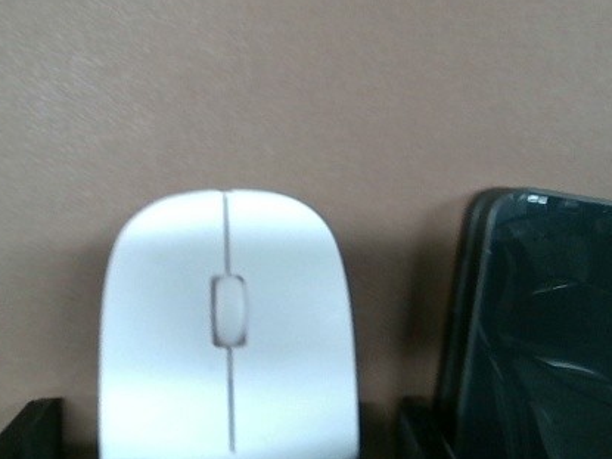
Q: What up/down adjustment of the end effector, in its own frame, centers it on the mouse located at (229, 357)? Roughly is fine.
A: up 3 cm
